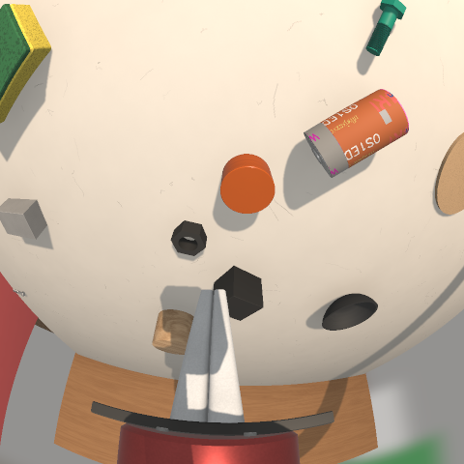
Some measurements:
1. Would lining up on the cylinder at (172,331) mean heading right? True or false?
false
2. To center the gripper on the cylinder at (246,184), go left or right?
right
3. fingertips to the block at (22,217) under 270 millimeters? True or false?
true
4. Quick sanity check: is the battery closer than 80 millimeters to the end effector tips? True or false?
false
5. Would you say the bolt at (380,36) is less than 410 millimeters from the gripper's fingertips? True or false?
true
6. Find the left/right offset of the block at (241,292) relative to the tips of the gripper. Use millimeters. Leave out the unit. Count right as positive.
19
